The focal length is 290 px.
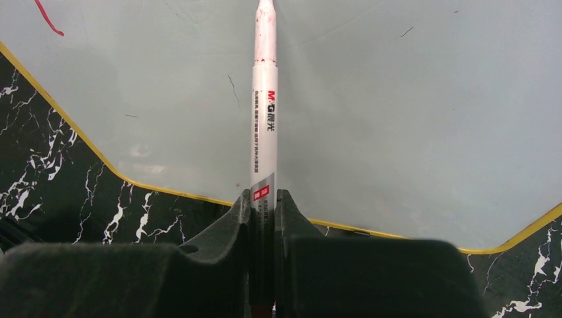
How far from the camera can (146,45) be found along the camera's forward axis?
0.485 ft

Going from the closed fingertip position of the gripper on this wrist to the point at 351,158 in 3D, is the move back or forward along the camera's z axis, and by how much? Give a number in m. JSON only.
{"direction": "forward", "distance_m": 0.026}

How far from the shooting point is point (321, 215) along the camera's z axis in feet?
0.796

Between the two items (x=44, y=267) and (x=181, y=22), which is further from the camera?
(x=181, y=22)

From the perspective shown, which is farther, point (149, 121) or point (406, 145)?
point (149, 121)

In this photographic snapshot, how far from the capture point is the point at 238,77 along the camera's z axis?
5.87 inches

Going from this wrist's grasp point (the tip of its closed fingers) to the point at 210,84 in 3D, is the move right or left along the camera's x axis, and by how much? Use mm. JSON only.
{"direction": "left", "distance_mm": 31}

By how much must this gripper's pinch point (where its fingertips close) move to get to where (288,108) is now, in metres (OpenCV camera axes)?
(0.012, -0.047, 0.008)

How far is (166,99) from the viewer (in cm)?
17.7

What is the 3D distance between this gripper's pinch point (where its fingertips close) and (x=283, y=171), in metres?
0.058

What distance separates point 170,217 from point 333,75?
25.1cm

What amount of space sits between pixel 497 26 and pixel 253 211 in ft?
0.361

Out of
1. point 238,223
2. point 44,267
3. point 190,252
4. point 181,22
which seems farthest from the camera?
point 181,22

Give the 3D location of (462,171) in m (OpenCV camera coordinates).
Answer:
(0.102, 0.006, 0.161)

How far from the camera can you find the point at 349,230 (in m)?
0.246

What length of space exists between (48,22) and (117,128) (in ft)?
0.265

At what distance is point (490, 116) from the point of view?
13.0 cm

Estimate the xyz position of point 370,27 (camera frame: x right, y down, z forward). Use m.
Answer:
(0.035, -0.053, 0.112)

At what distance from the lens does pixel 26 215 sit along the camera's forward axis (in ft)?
1.157

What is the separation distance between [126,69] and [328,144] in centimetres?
12.6

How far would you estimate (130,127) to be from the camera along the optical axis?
212 mm

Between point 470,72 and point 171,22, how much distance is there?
0.133 m

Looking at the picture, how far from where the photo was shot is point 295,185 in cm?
21.6

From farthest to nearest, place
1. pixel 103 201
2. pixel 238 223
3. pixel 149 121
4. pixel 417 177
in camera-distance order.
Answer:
1. pixel 103 201
2. pixel 149 121
3. pixel 417 177
4. pixel 238 223

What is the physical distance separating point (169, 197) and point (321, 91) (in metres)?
0.233

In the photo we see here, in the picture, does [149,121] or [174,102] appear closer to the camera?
[174,102]

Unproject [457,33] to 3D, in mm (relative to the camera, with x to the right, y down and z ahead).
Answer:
(66, -48, 106)
